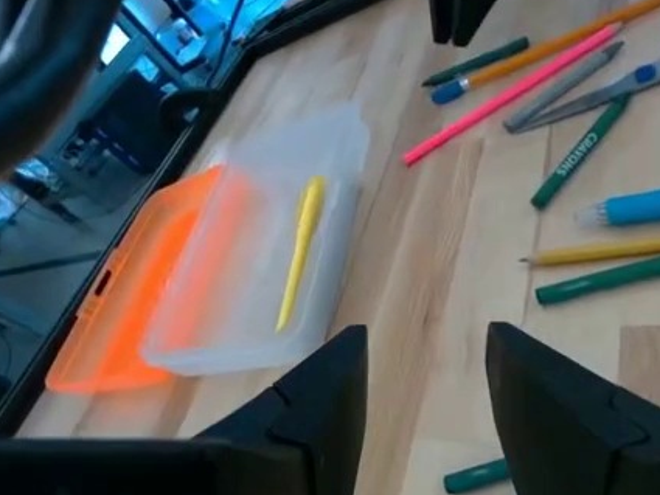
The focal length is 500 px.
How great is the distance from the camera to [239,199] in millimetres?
454

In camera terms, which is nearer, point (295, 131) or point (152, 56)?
point (295, 131)

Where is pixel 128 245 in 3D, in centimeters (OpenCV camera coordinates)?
(-19.6, -0.1, 51.7)

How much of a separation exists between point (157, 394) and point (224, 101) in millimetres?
439

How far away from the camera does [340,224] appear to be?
0.338m

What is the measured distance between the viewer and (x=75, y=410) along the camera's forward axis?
43.3 cm

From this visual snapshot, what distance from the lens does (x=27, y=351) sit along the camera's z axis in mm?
2889

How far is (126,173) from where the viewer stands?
3.565 meters

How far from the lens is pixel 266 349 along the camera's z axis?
0.292 m

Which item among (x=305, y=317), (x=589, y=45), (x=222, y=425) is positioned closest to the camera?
(x=222, y=425)

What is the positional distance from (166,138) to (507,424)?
3666 mm

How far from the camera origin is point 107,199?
3515 mm

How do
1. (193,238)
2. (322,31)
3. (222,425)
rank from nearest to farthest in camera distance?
(222,425), (193,238), (322,31)

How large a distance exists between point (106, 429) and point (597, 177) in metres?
0.377

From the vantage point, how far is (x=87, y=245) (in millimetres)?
3291

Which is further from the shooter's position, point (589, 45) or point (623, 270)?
point (589, 45)

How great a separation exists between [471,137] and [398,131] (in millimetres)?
76

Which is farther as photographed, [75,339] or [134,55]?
[134,55]

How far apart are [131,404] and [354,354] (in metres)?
0.352

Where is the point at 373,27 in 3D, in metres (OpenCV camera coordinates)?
(0.050, -0.246, 0.564)

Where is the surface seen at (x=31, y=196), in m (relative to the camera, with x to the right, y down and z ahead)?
(-2.040, -0.350, 3.690)

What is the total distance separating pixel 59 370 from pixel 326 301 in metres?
0.254

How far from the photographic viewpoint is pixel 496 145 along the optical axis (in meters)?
0.319
